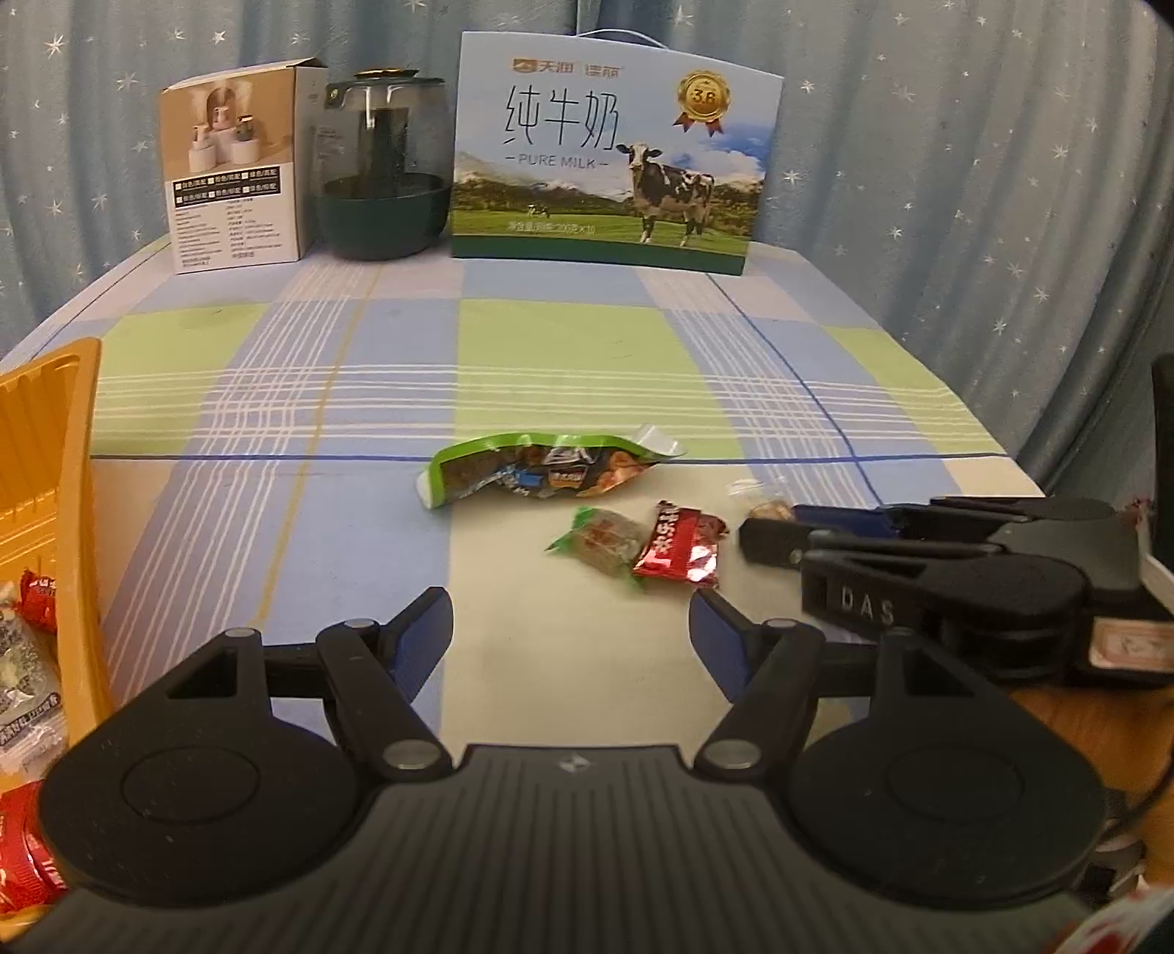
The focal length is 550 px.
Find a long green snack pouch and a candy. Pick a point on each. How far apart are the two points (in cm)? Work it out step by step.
Long green snack pouch: pixel (536, 465), depth ≈ 22.3 cm
Candy: pixel (682, 548), depth ≈ 21.0 cm
Offset in the image plane ≈ 6.6 cm
Depth offset = 22.3 − 21.0 = 1.3 cm
Distance = √(offset in the image plane² + depth offset²) = √(6.6² + 1.3²) = 6.7 cm
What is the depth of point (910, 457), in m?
0.298
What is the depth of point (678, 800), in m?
0.052
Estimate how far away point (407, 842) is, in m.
0.045
